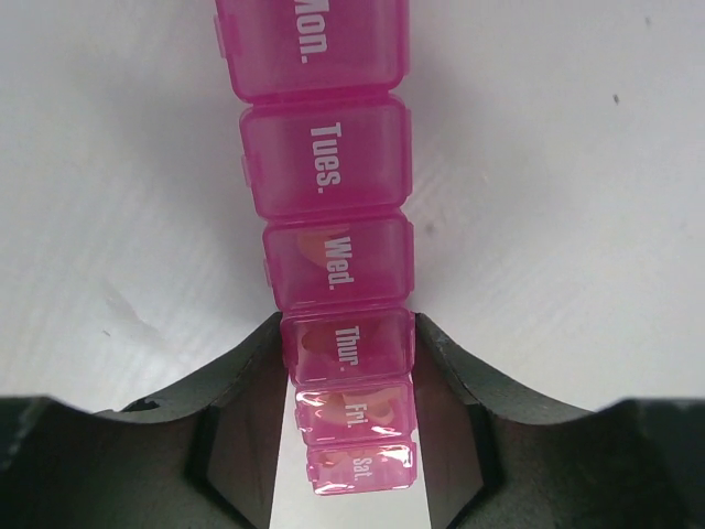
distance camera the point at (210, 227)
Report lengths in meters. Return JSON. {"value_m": 0.129}
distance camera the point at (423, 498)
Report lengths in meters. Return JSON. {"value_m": 0.205}
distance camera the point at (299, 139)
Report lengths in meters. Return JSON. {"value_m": 0.102}
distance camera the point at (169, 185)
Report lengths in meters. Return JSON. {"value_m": 0.121}
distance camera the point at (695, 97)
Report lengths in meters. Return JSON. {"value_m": 0.122}
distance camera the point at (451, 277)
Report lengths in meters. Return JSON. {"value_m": 0.145}
